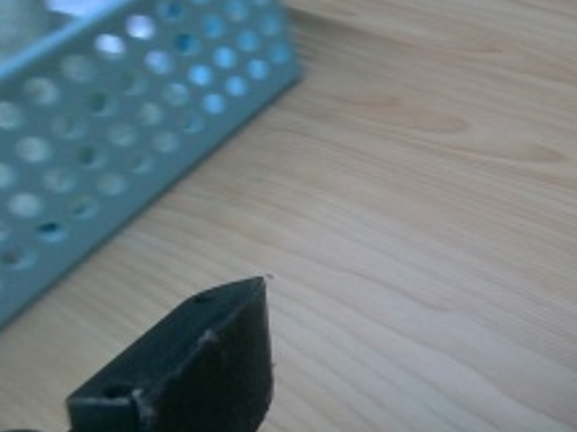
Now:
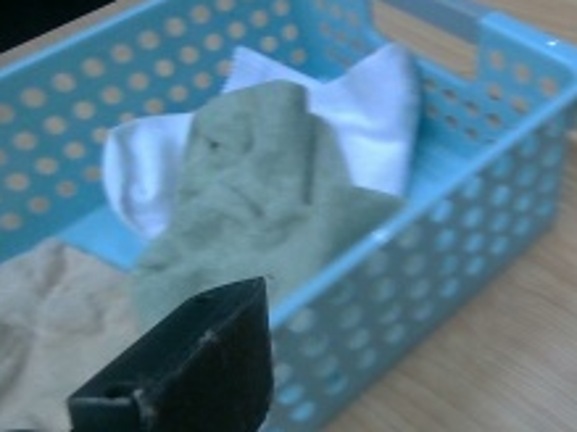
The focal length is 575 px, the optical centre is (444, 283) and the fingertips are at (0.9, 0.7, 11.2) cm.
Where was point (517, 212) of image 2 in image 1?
[244, 50]
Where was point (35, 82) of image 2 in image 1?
out of view
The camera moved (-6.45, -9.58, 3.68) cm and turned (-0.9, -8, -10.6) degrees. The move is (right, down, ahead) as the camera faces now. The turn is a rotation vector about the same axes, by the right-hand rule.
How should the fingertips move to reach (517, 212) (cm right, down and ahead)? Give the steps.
Same point in image 1: (244, 50)
Lens distortion: small
Without the rotation = (244, 50) rotated by (0.9, 8, 10.6) degrees = (374, 22)
Parallax in y = 22 − 212 = -190 px
Pixels from centre = 22 − 283 = -261 px
Depth = (focal length × move down − pixels from centre × move ahead) ÷ parallax = (575 × (-9.58) − (-261) × 3.68) ÷ (-190) = (-5508.5 − (-960.48)) ÷ (-190) = -4548.02 ÷ (-190) = 23.9 cm
Right of the camera = (x − centre x) × depth ÷ focal length = (517 − 444) × 23.9 ÷ 575 = 3.0 cm
Down from the camera = (y − centre y) × depth ÷ focal length = (212 − 283) × 23.9 ÷ 575 = -3.0 cm
From the fingertips = (right, down, depth) − fingertips = (3.0, -3.0, 23.9) − (0.9, 0.7, 11.2) = (2.1, -3.7, 12.7) cm
Would the fingertips close on that exact spot? no
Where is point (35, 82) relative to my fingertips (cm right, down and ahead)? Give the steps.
Same point in image 1: out of view, so can't triangulate
Depth ≈ 26.3 cm
Right of the camera ≈ -18.9 cm
Down from the camera ≈ -9.3 cm
From the fingertips = (right, down, depth) − fingertips = (-18.9, -9.3, 26.3) − (0.9, 0.7, 11.2) = (-19.8, -10.0, 15.1) cm
Would the fingertips close on that exact spot? no
